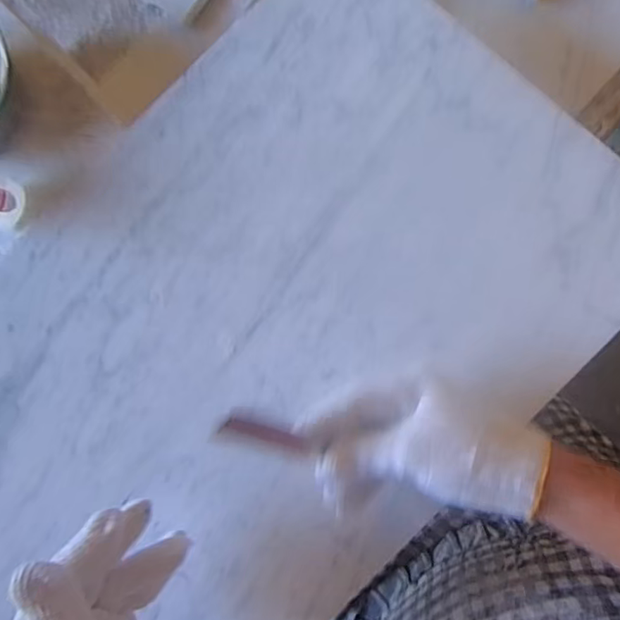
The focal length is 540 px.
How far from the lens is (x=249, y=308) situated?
0.436 metres

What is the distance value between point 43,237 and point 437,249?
1.090 ft

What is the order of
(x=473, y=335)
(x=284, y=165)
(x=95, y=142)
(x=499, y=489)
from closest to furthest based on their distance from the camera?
1. (x=499, y=489)
2. (x=473, y=335)
3. (x=284, y=165)
4. (x=95, y=142)

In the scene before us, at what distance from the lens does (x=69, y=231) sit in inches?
19.42

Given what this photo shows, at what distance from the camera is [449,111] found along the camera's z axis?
16.22 inches

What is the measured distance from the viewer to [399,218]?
411 mm

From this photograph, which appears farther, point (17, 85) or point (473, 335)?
point (17, 85)

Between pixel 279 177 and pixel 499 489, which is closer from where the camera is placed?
pixel 499 489

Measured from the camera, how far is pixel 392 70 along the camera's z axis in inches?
16.88

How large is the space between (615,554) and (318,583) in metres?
0.207

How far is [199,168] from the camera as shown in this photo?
0.465 m

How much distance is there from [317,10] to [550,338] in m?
0.331

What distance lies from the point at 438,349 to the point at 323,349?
0.088 m

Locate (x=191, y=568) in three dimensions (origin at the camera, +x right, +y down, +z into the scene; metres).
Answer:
(-0.084, 0.195, 0.423)

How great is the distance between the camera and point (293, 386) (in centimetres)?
41.8

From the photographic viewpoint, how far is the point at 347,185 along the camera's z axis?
426 millimetres

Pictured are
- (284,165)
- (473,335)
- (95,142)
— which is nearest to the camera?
(473,335)

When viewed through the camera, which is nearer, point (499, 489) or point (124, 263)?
point (499, 489)

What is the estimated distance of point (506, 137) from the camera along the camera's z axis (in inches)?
15.60

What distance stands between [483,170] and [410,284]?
10.5 cm

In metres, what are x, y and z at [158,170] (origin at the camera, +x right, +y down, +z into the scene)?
(-0.119, -0.116, 0.472)

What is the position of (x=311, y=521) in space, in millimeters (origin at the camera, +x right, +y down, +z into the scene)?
(5, 155, 398)

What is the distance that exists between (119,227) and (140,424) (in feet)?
0.534
